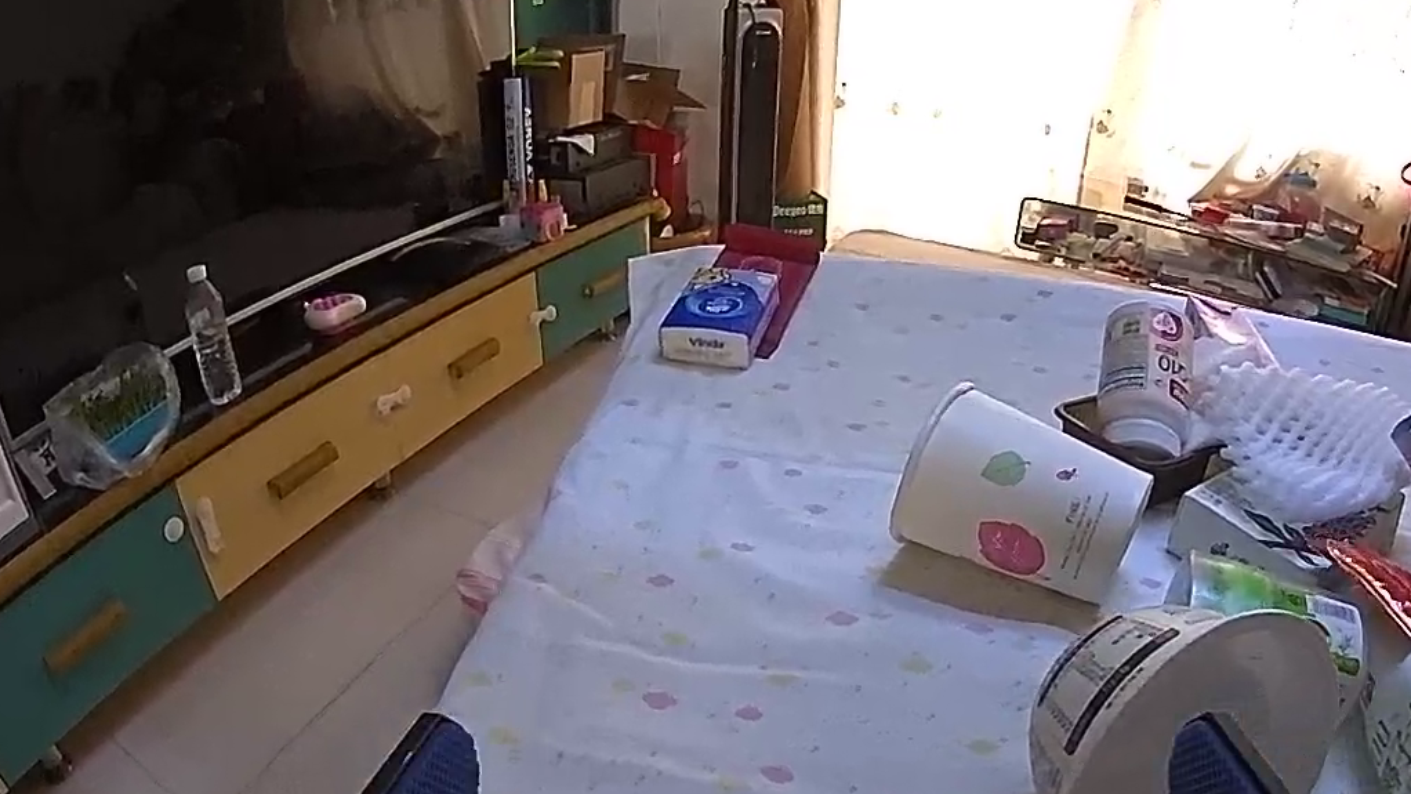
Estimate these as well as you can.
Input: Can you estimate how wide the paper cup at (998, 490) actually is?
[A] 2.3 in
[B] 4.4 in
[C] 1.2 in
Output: A
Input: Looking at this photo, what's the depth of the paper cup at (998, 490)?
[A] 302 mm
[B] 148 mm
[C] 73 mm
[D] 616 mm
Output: A
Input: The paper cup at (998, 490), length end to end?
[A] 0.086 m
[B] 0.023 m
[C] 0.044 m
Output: A
